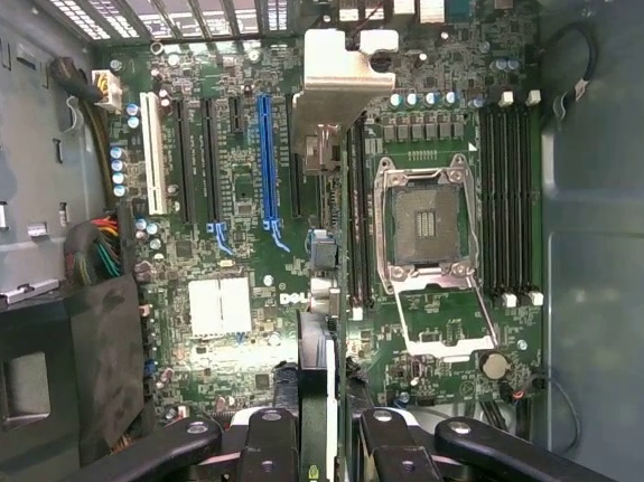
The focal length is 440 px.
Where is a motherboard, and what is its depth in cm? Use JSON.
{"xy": [232, 214], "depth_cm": 32.9}
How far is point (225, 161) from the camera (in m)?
0.326
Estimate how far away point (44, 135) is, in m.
0.251
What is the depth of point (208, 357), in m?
0.336
